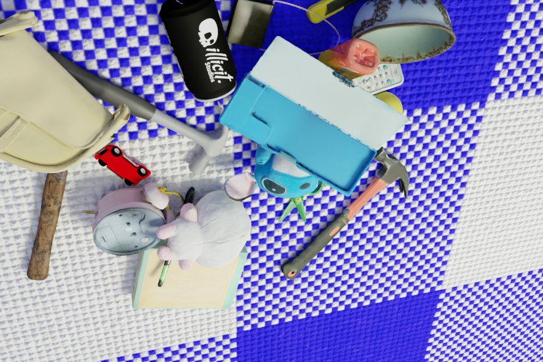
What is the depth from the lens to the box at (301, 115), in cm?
84.7
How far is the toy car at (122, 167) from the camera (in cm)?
89.0
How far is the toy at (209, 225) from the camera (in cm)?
94.2
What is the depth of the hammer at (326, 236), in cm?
109.1
